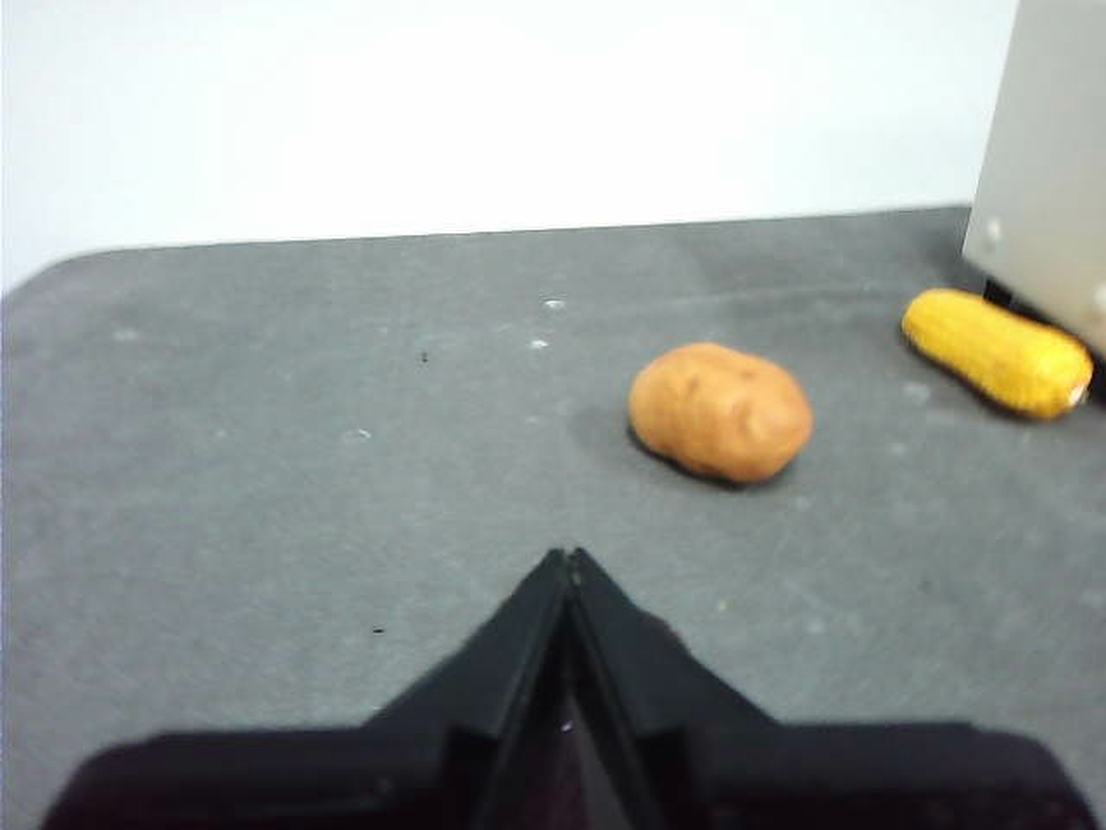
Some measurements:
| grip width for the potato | 61 millimetres. |
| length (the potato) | 89 millimetres. |
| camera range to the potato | 347 millimetres. |
